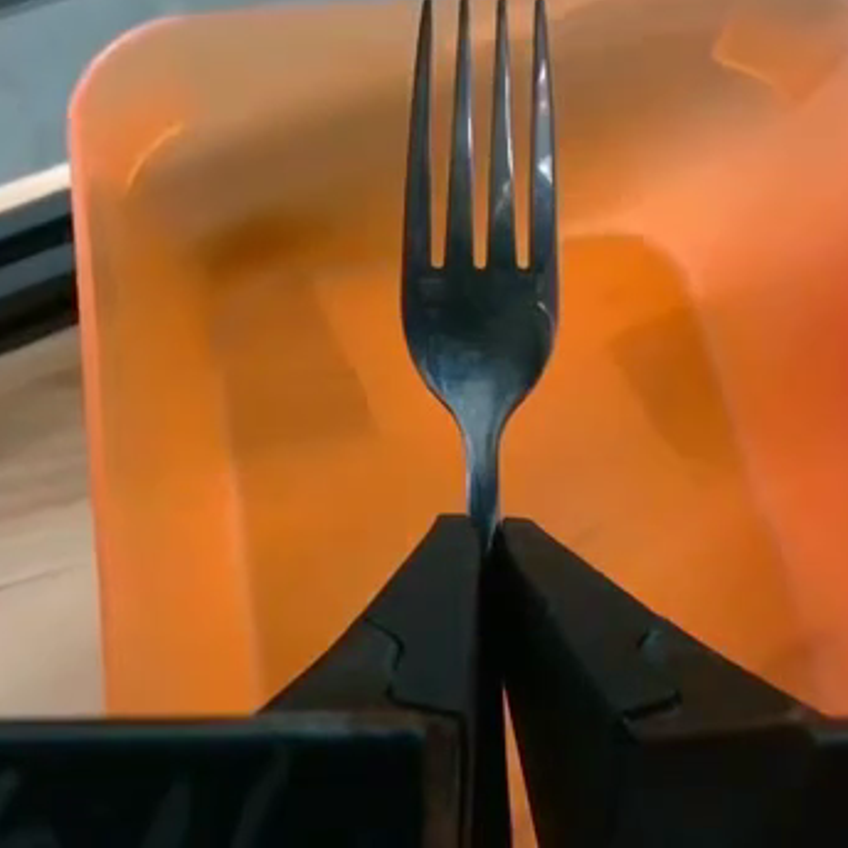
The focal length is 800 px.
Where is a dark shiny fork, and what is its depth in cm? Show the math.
Position in the image: (481, 314)
Opposite edges: (403, 273), (555, 273)
Span in pixels = 555 - 403 = 152 px
Physical span ≈ 2.1 cm
Distance from the camera = focal length · physical span / span in pixels = 800 · 2.1 / 152 = 11.1 cm
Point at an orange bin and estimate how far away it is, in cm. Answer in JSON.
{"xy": [792, 452], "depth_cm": 15.9}
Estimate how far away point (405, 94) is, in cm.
14.1
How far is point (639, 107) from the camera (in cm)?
14.9
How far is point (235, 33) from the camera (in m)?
0.124
